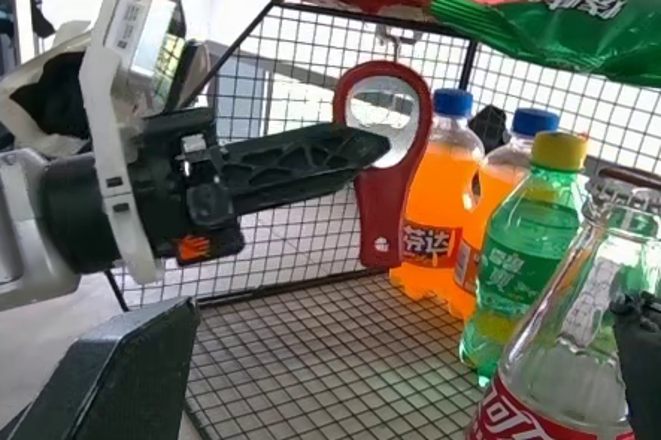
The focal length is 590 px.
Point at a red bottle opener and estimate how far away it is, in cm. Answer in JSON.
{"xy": [394, 97], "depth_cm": 28.1}
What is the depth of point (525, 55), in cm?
18.9
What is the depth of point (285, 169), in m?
0.247
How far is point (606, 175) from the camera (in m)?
0.180
